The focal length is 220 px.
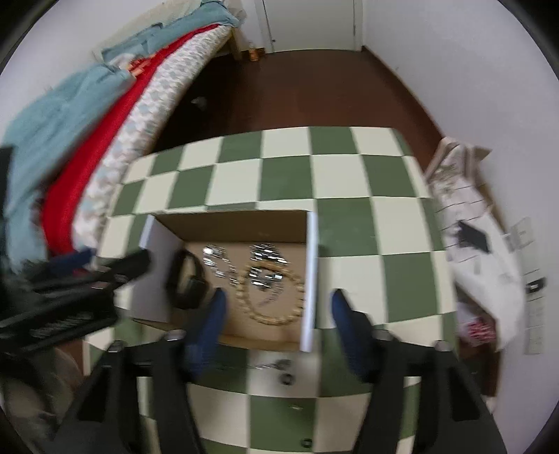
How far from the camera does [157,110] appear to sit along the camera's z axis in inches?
20.22

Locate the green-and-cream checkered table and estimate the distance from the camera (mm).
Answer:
(349, 210), 265 mm

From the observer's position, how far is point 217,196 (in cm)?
30.3

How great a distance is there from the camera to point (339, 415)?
0.557ft

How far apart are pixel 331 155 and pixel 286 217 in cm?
16.3

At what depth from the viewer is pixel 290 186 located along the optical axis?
0.292m

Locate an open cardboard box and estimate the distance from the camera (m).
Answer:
(240, 228), 0.234 m

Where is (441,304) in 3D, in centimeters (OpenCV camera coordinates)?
(20.1, 8.2, 19.9)

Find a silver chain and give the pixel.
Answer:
(216, 261)

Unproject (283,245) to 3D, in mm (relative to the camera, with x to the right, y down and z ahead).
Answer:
(7, 9, 256)

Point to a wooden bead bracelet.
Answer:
[276, 314]

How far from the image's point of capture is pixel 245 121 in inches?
41.69

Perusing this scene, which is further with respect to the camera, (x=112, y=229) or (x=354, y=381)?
(x=112, y=229)

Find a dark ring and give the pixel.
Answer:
(286,379)

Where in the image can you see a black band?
(187, 279)

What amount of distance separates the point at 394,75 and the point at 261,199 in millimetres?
1603

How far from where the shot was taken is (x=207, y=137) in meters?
1.051

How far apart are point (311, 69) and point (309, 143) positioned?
149.4 cm

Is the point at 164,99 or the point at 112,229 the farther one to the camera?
the point at 164,99

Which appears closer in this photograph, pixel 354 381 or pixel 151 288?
pixel 354 381

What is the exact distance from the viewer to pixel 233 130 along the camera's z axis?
1.037 metres

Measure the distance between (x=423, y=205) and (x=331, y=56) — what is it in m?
1.953

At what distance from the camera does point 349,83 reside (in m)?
1.136
